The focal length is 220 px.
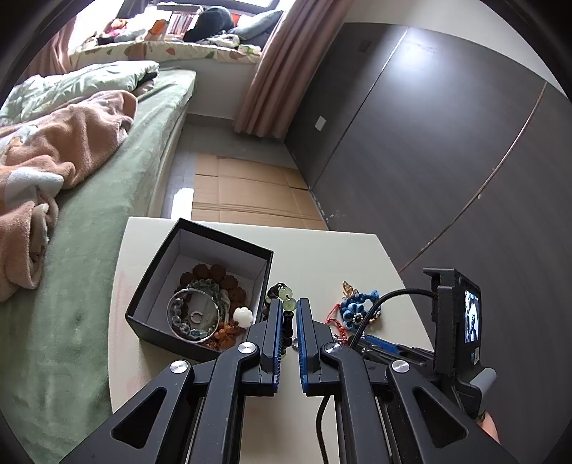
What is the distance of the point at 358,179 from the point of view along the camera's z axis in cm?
93.6

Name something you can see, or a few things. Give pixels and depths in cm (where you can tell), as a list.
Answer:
- peach blanket [61, 142]
- bed [107, 200]: 23.2 cm

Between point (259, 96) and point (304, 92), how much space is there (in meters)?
0.36

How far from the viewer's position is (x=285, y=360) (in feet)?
0.68

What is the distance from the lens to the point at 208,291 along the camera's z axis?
21.1 centimetres

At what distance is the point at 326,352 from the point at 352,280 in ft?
0.85

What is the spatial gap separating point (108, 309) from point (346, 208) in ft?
3.29

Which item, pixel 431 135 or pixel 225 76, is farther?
pixel 225 76

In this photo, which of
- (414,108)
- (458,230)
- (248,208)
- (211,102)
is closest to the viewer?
(458,230)

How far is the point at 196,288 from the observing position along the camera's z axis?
0.20 metres

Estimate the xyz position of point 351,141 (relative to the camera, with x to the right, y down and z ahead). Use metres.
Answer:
(0.319, -0.531, 0.967)

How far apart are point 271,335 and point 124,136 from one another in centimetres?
47.7

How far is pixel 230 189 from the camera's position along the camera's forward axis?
104.4 centimetres

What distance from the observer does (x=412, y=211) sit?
0.69m

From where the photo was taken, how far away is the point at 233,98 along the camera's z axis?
1.29 meters

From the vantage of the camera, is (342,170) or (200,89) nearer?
(342,170)

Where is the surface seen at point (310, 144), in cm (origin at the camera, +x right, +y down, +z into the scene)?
(14.8, -67.3, 130.9)

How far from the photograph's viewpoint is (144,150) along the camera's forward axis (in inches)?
13.46
